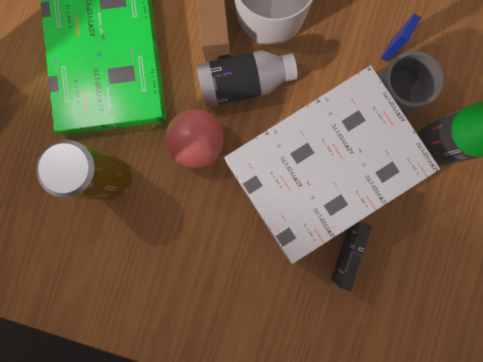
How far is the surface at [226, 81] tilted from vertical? 72 deg
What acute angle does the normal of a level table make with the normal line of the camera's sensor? 4 deg
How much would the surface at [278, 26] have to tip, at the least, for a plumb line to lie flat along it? 2 deg
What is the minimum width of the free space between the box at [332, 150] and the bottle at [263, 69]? 1.5 inches
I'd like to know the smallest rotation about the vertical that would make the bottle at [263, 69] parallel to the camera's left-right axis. 12 deg
